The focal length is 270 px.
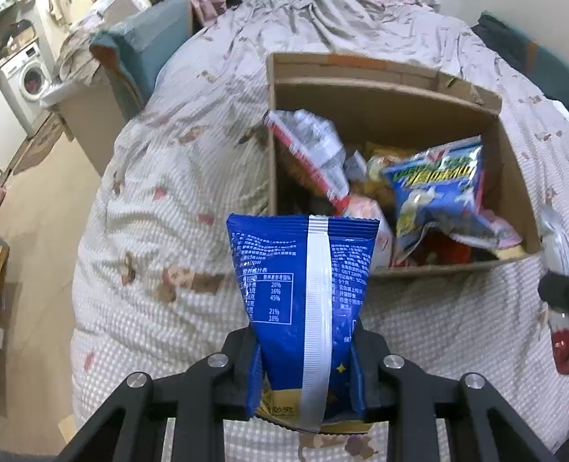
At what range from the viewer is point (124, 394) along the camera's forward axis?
0.058 metres

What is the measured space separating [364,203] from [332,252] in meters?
0.135

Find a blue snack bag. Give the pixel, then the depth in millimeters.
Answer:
[303, 284], 98 millimeters

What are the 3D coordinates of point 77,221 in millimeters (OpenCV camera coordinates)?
(-972, -52, 1011)

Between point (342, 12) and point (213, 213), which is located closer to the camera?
point (213, 213)

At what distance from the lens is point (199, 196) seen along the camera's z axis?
33.5cm

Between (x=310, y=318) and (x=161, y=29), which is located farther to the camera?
(x=161, y=29)

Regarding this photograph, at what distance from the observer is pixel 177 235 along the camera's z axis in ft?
1.010

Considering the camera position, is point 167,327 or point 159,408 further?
point 167,327

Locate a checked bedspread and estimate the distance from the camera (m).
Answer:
[161, 205], 0.330 m

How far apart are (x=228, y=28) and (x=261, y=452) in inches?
38.62

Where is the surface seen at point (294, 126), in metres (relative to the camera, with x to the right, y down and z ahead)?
(0.007, -0.089, 0.220)

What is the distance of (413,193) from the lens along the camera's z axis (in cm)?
20.7

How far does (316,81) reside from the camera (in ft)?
0.786

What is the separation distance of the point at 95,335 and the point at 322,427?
0.266m

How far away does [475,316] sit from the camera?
23.3 cm

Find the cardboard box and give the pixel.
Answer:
(392,85)

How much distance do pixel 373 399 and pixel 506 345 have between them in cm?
27.8

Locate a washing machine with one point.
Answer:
(30,78)

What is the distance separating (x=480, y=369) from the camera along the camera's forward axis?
0.203 meters

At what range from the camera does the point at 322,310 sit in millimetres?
92
